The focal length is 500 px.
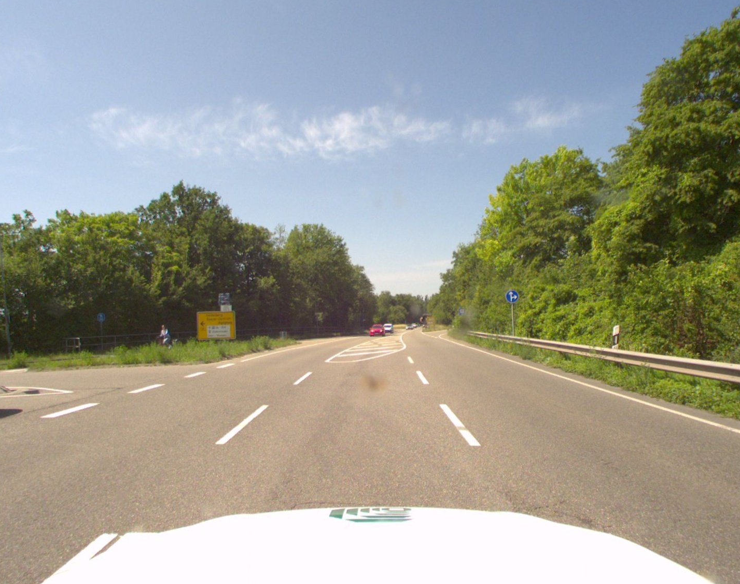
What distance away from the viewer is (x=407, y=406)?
8559 mm

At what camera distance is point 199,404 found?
9.01 meters

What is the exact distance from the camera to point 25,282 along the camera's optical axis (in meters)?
31.5

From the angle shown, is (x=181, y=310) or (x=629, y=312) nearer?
(x=629, y=312)

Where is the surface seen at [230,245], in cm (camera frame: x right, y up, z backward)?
(-1430, 463, -5136)

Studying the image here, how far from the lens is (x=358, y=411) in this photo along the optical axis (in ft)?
27.0

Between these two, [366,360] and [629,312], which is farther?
[366,360]

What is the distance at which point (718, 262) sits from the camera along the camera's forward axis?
43.0 feet

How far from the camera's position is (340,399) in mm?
9442

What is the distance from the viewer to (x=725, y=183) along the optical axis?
15.3 m

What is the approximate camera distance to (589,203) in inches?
1185

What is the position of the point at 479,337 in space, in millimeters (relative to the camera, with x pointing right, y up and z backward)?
(6618, -2741, -30491)

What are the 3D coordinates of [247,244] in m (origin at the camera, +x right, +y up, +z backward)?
(-12.52, 4.72, -51.26)

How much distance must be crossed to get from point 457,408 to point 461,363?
8.99m

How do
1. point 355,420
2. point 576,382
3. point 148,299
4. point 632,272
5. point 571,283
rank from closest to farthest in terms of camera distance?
point 355,420, point 576,382, point 632,272, point 571,283, point 148,299

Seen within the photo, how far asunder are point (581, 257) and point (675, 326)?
1339 centimetres

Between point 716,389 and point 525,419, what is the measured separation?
3432 millimetres

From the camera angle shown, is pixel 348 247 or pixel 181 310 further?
pixel 348 247

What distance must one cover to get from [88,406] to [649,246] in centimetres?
1656

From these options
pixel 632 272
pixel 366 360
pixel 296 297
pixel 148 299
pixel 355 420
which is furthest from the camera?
pixel 296 297

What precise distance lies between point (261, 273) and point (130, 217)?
1758 cm

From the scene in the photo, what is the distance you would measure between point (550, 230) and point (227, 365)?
68.8 ft

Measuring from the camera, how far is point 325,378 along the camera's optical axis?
13.2 meters
